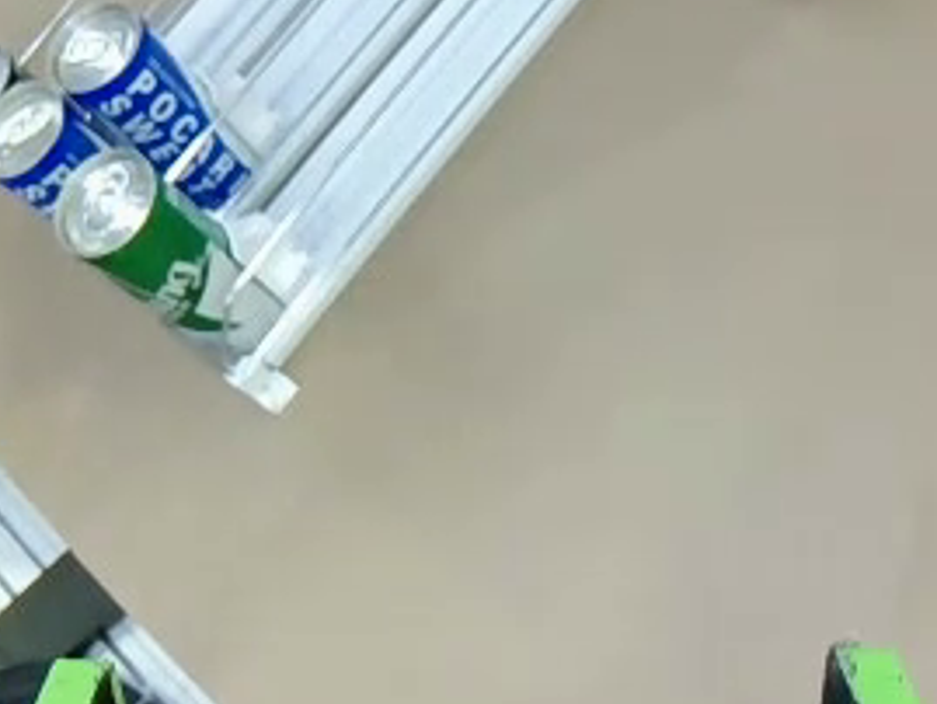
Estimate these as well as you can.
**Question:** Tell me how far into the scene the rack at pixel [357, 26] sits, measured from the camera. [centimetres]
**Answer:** Roughly 70.7 cm from the viewpoint.

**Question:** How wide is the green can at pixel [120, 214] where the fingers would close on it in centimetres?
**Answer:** Close to 4.6 cm.

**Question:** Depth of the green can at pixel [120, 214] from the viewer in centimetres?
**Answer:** 52.7 cm, roughly.

